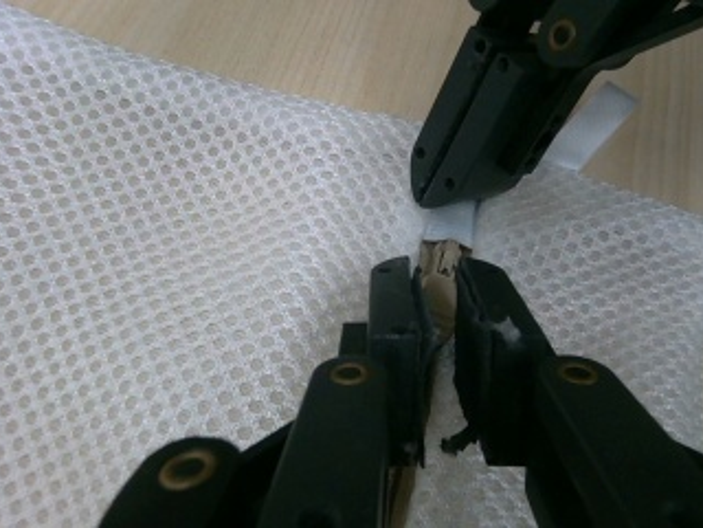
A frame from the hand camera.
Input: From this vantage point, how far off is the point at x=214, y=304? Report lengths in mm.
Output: 117 millimetres
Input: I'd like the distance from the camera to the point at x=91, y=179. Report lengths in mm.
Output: 128 millimetres
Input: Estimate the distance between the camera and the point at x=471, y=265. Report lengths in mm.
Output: 90 millimetres
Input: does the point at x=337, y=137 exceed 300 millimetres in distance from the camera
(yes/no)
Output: No
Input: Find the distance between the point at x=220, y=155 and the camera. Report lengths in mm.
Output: 130 millimetres
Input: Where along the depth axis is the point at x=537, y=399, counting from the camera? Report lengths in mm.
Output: 63 millimetres
